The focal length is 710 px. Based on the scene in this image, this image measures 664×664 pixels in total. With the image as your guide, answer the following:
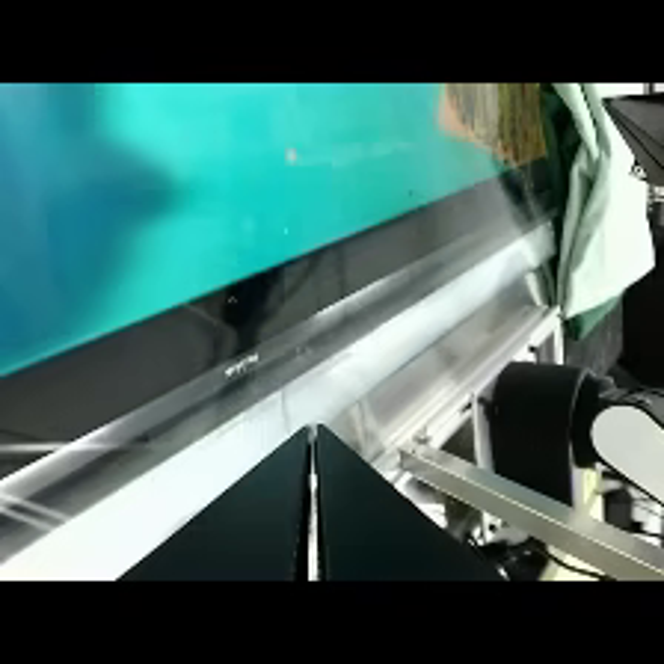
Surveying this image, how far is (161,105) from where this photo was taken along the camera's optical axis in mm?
357

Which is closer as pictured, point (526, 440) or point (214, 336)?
point (214, 336)

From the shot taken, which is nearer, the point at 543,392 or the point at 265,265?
the point at 265,265

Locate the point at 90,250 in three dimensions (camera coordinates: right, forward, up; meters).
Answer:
(-0.102, 0.331, 0.043)

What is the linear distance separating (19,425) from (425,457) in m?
0.291

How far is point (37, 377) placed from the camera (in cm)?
31.5

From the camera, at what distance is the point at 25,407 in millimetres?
313

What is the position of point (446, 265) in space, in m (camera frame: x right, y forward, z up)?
(0.120, 0.627, 0.069)

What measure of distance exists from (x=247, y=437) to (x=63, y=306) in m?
0.134

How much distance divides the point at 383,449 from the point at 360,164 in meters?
0.208

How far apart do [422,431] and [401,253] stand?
0.464 ft

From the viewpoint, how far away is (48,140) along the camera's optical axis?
308 mm

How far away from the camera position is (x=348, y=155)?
19.57 inches

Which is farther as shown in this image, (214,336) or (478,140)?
(478,140)

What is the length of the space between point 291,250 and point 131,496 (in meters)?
0.188

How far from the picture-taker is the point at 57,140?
31.2cm

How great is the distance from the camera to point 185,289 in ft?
1.255

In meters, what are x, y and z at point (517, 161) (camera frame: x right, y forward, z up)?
(0.217, 0.743, 0.190)

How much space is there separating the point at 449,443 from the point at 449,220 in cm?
19.6

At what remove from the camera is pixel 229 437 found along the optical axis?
1.295 feet

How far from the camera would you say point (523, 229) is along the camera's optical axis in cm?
75.7
